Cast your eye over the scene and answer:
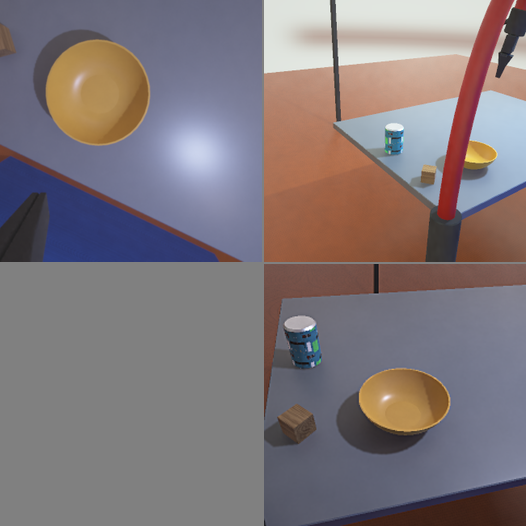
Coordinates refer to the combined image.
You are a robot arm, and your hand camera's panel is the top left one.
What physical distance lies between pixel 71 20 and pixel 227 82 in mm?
324

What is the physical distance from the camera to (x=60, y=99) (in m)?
0.40

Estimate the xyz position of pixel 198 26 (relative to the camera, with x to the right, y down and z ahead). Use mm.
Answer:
(125, -196, 424)

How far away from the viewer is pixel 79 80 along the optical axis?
0.42 m

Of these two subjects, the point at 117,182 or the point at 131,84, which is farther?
the point at 117,182

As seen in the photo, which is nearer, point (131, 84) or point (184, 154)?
point (131, 84)

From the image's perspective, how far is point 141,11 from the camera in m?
0.41

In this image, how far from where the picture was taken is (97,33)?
41.3 centimetres

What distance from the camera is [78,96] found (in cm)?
42.6

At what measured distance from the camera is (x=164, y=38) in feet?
1.39

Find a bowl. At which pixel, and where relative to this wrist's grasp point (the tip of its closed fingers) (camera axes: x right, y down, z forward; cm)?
[98, 92], offset (-2.1, -11.2, 32.3)

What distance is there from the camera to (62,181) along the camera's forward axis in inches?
43.11

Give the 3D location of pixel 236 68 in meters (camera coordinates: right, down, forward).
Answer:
(0.203, -0.121, 0.444)

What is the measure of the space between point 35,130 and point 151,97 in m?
0.24

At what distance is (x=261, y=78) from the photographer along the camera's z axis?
1.481ft

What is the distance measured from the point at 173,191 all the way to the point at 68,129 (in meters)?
0.26

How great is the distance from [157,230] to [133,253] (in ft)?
0.98
